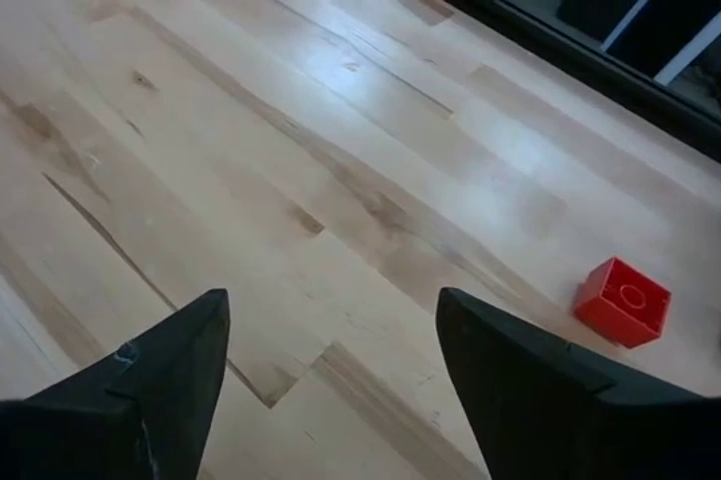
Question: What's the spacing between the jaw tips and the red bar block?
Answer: The distance separating the red bar block from the fingertips is 18.3cm.

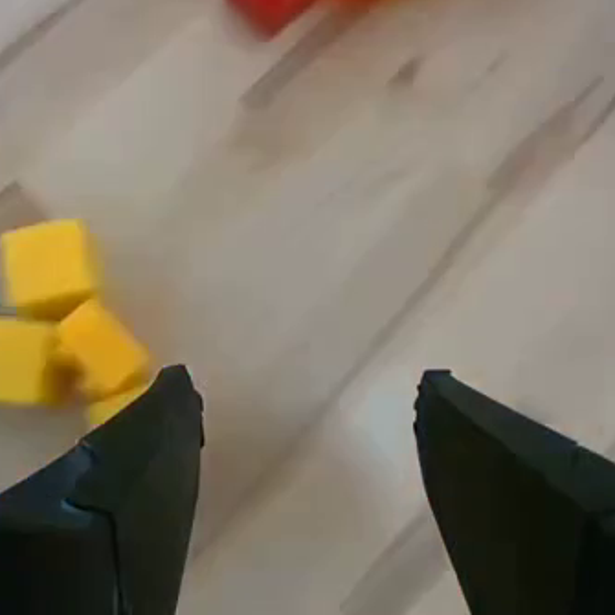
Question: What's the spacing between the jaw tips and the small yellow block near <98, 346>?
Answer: The distance separating the small yellow block near <98, 346> from the fingertips is 12.6cm.

